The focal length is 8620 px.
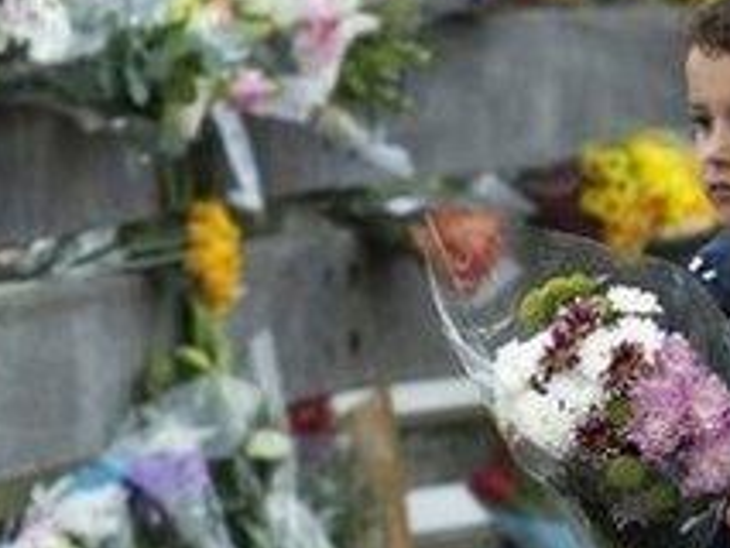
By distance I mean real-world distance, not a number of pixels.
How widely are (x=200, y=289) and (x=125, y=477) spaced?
689 mm

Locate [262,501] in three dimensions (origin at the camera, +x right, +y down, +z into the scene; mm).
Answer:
(-160, 355, 13418)

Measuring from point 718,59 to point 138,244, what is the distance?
4.01 m

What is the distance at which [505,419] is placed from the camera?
8.58 m

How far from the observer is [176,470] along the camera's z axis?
12986mm

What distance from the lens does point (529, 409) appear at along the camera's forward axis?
8.50m

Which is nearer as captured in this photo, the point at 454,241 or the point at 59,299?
the point at 454,241

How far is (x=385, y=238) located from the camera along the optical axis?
48.6 ft

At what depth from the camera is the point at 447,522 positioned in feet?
49.6

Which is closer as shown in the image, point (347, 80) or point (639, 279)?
point (639, 279)

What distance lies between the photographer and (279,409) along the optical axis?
541 inches

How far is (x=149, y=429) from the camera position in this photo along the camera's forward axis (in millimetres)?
13260

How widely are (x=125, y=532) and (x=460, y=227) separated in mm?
3846

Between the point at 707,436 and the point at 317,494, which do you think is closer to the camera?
the point at 707,436

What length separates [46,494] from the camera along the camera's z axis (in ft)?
41.8

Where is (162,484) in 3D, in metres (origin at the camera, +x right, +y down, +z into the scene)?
(-0.30, 0.32, 12.96)

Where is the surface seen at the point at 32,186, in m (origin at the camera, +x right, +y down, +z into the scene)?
(-0.50, -0.13, 12.84)

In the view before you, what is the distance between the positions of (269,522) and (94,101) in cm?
90

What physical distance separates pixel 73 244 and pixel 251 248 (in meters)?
0.84

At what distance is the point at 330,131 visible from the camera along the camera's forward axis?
14.2 metres

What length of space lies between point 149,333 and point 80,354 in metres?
0.45
